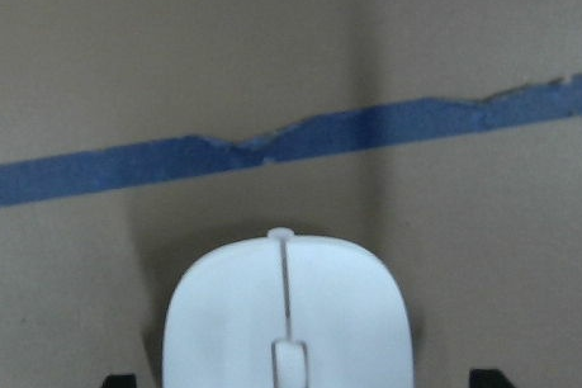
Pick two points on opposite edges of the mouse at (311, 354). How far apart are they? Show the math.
Actual size ≈ 5.5 cm
Edge pixels: (164, 354), (411, 354)
Size in pixels = 411 - 164 = 247 px
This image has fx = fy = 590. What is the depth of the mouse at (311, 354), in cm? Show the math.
Depth = focal length * actual size / size in pixels = 590 * 5.5 / 247 = 13.1 cm
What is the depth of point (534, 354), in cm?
15.9
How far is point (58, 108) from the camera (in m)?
0.130
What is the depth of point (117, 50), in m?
0.126
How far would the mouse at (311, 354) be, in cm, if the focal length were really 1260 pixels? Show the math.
Depth = focal length * actual size / size in pixels = 1260 * 5.5 / 247 = 28.1 cm
